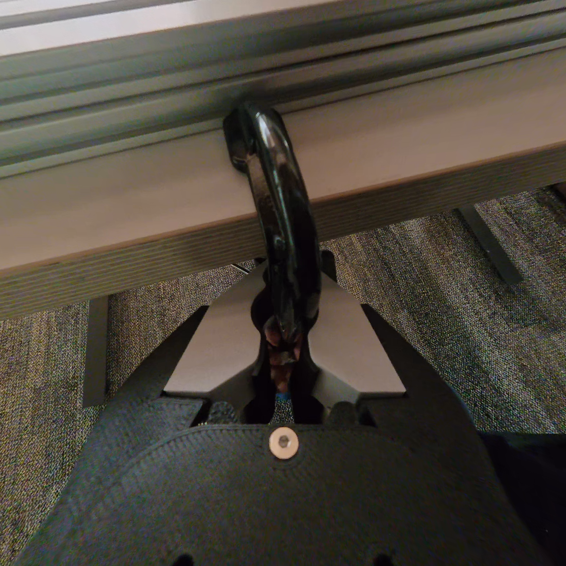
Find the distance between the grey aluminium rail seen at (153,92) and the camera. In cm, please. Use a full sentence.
The camera is separated from the grey aluminium rail seen at (153,92) by 8.6 cm.

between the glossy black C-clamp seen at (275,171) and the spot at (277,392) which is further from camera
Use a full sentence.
In terms of distance to the camera, between the glossy black C-clamp seen at (275,171) and the spot at (277,392) the larger belongs to the spot at (277,392).

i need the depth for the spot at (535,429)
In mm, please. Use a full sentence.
The estimated depth of the spot at (535,429) from the camera is 658 mm.

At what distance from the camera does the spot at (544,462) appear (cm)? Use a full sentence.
The spot at (544,462) has a depth from the camera of 28.0 cm.

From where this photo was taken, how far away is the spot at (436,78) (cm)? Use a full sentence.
The camera sees the spot at (436,78) at a depth of 11.4 cm.

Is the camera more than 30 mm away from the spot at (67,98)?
yep

